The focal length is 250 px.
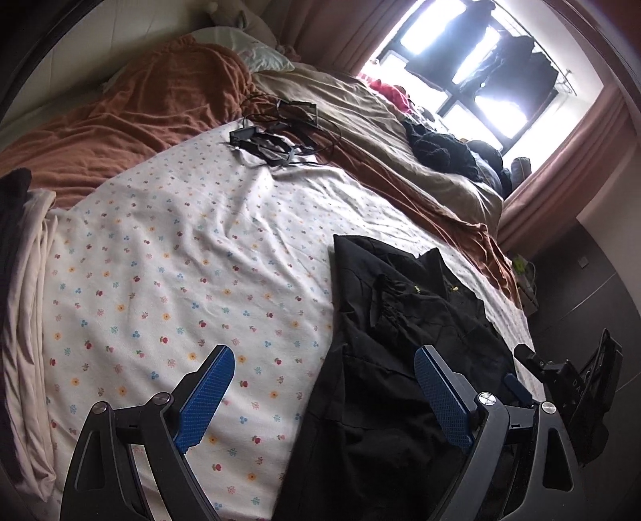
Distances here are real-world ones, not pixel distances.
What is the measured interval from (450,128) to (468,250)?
69.48 inches

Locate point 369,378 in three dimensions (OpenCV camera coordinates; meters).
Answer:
(0.052, 0.107, 0.248)

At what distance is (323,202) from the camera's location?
461mm

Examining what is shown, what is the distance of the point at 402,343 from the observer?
30.6 cm

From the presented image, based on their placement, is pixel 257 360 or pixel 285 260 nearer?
pixel 257 360

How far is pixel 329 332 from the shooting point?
286 mm

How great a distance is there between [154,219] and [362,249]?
0.31 metres

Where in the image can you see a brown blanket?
(120, 120)

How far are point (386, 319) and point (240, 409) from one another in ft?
0.69

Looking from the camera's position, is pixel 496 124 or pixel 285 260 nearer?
pixel 285 260

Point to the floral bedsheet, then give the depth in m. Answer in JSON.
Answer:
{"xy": [180, 260], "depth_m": 0.238}

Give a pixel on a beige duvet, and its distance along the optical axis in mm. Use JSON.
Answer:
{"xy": [360, 120], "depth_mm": 848}

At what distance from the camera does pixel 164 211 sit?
0.837 feet

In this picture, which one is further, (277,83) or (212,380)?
(277,83)

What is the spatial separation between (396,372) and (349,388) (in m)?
0.07

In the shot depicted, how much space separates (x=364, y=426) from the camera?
21.7cm

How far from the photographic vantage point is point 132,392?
5.32 inches

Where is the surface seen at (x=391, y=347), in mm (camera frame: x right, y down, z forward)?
(89, 87, 298)

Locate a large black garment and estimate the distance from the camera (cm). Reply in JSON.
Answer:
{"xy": [400, 320], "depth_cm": 32.9}

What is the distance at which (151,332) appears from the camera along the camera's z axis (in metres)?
0.17

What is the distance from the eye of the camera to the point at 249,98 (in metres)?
0.54
